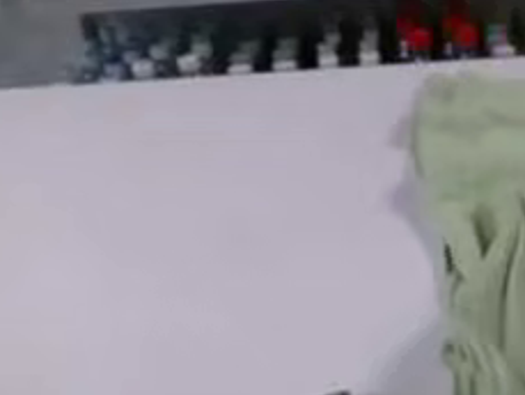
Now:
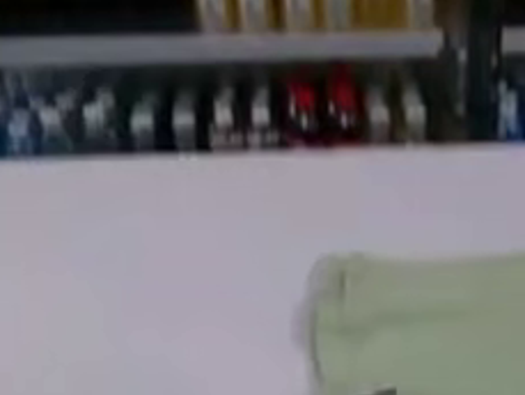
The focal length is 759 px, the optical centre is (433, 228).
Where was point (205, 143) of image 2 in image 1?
hidden
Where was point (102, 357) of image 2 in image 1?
[139, 346]
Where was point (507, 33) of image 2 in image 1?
out of view
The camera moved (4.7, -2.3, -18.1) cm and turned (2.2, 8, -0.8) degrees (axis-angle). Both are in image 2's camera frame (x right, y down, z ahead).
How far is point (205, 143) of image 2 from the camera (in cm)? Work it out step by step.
Same point in image 1: hidden, so can't triangulate
Depth ≈ 142.8 cm
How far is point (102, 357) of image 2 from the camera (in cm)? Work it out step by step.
Same point in image 1: (139, 346)
Lens distortion: small
With the camera's turn undone = (139, 346) rotated by (-2.2, -8, 0.8) degrees = (5, 380)
Shift in x = 5 − 102 = -97 px
Pixels from centre = 5 − 433 = -428 px
Depth = (focal length × move right − pixels from centre × move ahead) / shift = (759 × 4.7 − (-428) × (-18.1)) / (-97) = (3567.3 − 7746.8) / (-97) = -4179.5 / (-97) = 43.1 cm
